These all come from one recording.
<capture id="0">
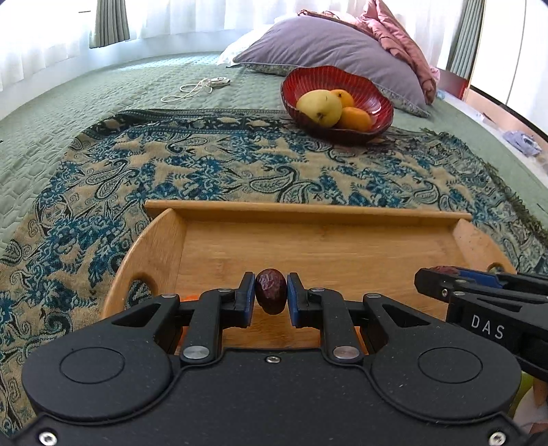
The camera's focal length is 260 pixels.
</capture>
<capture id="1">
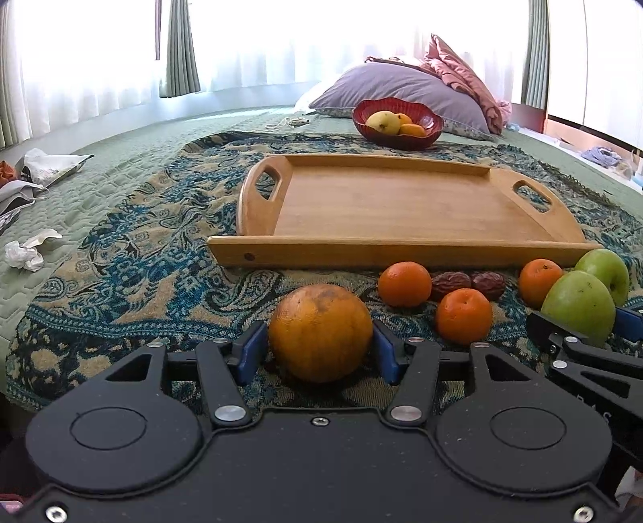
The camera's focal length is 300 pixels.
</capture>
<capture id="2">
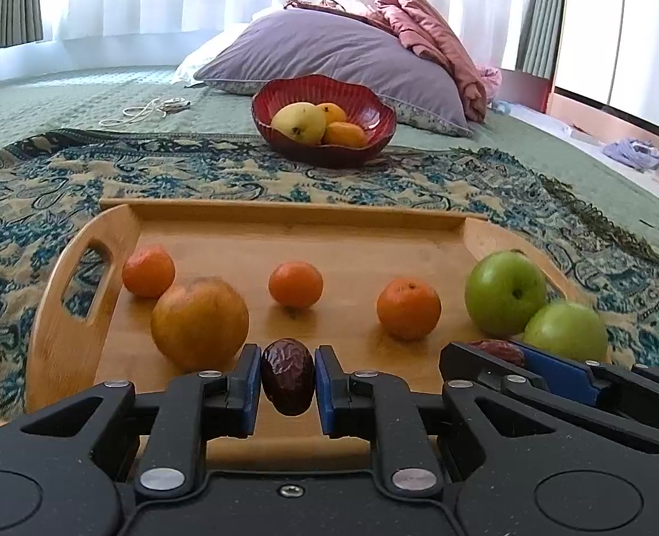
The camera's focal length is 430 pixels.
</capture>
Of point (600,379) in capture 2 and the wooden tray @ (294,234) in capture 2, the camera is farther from the wooden tray @ (294,234) in capture 2.
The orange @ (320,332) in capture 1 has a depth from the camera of 12.0 cm.
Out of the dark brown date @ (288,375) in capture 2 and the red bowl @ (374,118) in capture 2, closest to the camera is the dark brown date.
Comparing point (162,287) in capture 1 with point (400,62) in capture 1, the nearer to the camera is point (162,287) in capture 1.
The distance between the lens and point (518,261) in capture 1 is 21.0 cm.
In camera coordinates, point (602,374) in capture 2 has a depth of 14.7 cm.
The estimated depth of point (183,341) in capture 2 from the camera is 19.8 cm.
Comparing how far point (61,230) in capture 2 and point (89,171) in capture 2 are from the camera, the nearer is point (61,230) in capture 2.
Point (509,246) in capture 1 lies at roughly 20.4 cm from the camera.
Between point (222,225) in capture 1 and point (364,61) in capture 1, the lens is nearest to point (222,225) in capture 1.
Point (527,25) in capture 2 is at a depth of 153.3 cm.
